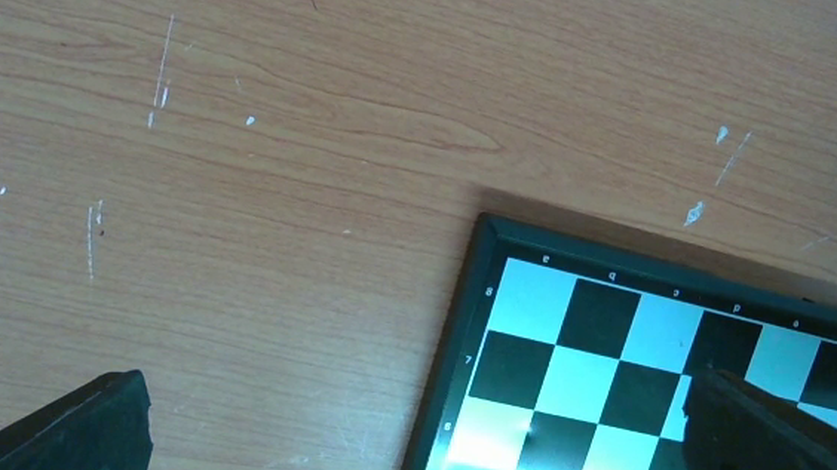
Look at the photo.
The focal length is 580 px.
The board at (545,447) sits 192mm from the gripper's fingertips.
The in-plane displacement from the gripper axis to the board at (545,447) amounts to 58mm right and 140mm down.
